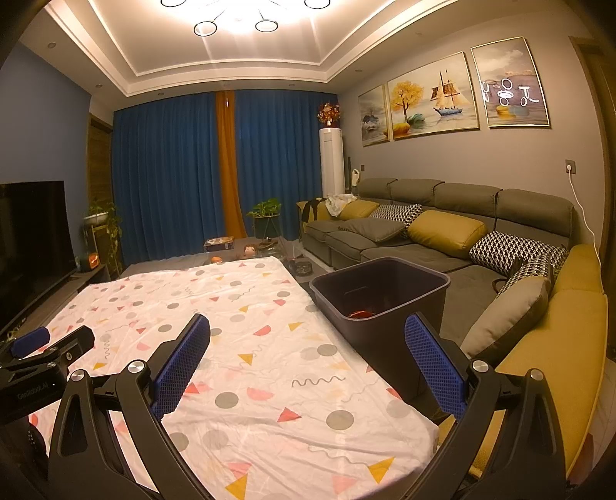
how far away is pixel x=197, y=104 from pixel x=266, y=389
I need it in feet. Reply in plain English.
The Euclidean distance from pixel x=266, y=389 to pixel x=197, y=104 measures 12.3 feet.
how far away is pixel x=325, y=143 from the sofa @ x=463, y=198
I need it in feet. Reply in plain English.
The Euclidean distance from the sofa @ x=463, y=198 to pixel x=325, y=143 measures 7.6 feet.
how far away is pixel x=250, y=425 from pixel x=382, y=298
I need it in feet. Reply in plain English.
The Euclidean distance from pixel x=382, y=298 to pixel x=250, y=425 measures 1.5 feet.
how far away is pixel x=254, y=204 from pixel x=164, y=168
I need it in feet. Reply in plain English.
The Euclidean distance from pixel x=164, y=168 to pixel x=254, y=204 measures 4.8 feet.
What is the distance between the camera and the sofa @ x=463, y=198? I need it in feet. Reply in plain English.
The sofa @ x=463, y=198 has a depth from the camera of 5.2 feet.
When you look at this photo, can you tell me which of the two, pixel x=254, y=204 or pixel x=266, y=389, is positioned farther away from the camera that took it? Reply in plain English.
Ranking pixel x=254, y=204 and pixel x=266, y=389 by depth, the farther comes out as pixel x=254, y=204.
How far away from the viewer does pixel x=250, y=425 sit? I need it in feet. Reply in plain English.
The camera sees pixel x=250, y=425 at a depth of 0.7 feet.
what is distance of pixel x=197, y=104 to the camera
I need it in feet. Reply in plain English.
The depth of pixel x=197, y=104 is 9.0 feet.
